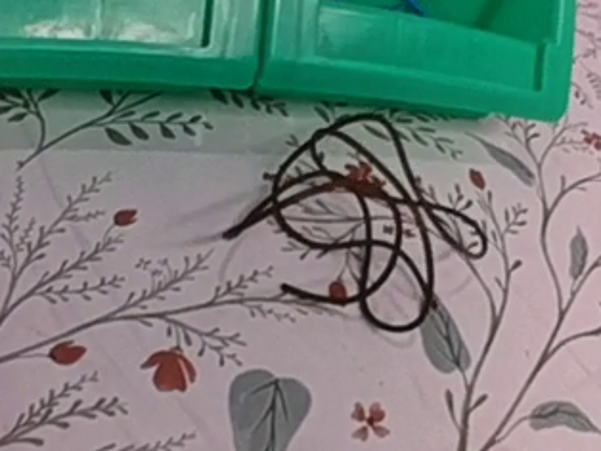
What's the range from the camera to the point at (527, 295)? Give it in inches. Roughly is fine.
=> Depth: 8 in.
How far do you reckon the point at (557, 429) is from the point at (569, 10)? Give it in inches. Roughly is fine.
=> 6 in
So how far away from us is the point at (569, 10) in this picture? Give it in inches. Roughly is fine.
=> Approximately 9 in.
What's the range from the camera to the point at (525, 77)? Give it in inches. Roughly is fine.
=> It's about 9 in away.
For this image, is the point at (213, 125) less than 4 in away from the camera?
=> No
